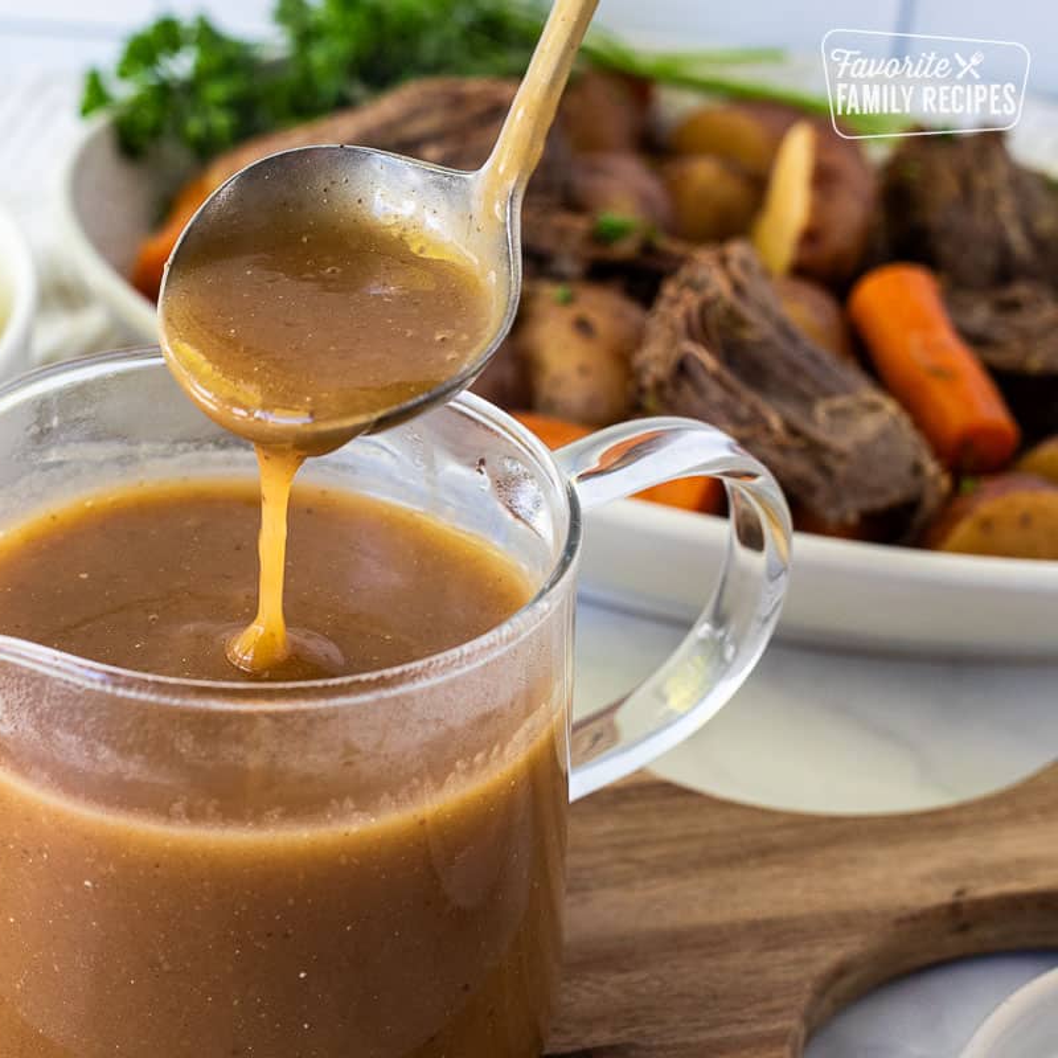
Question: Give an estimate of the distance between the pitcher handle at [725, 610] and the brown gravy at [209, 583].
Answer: about 9.3 cm

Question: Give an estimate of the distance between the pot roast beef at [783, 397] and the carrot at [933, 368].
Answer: about 5.2 cm

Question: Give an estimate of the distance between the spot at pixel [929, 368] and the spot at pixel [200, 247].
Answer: about 22.7 cm

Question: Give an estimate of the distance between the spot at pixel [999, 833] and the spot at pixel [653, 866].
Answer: about 6.7 cm

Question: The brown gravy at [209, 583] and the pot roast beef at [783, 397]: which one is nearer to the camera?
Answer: the brown gravy

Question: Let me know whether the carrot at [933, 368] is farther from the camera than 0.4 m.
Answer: yes

